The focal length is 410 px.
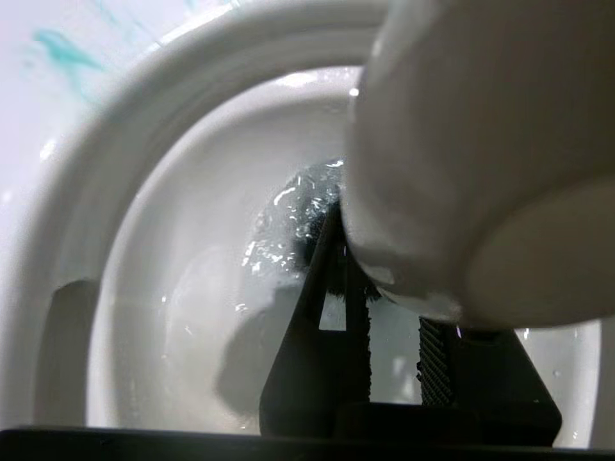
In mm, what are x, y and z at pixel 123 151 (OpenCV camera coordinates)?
(-83, -36, 197)

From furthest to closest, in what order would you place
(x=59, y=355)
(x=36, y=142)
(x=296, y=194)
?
(x=296, y=194) > (x=59, y=355) > (x=36, y=142)

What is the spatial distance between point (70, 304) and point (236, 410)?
14.5 centimetres

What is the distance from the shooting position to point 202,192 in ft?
0.86

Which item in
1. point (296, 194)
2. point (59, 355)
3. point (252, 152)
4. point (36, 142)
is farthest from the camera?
point (296, 194)

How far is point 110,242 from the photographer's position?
23.1 cm

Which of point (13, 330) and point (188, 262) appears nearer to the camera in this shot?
point (13, 330)

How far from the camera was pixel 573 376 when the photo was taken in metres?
0.22

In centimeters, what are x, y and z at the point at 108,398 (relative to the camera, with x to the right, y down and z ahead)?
(-11.0, 9.3, 24.1)

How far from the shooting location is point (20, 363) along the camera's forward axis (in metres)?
0.18

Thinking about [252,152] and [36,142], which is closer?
[36,142]

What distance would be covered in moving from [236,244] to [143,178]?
0.09 m

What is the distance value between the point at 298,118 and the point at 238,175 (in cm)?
5.3

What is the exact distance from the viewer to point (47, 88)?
0.17m

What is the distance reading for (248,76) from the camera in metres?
0.22

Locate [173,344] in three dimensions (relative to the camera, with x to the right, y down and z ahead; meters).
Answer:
(-0.087, 0.075, 0.283)

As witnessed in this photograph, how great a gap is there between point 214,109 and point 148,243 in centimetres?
8.8

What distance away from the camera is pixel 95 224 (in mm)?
210

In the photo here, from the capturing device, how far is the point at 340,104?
24.7 centimetres

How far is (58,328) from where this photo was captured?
206 millimetres

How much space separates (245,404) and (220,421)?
0.066ft

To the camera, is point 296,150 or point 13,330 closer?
point 13,330

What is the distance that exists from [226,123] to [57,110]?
8.6 centimetres
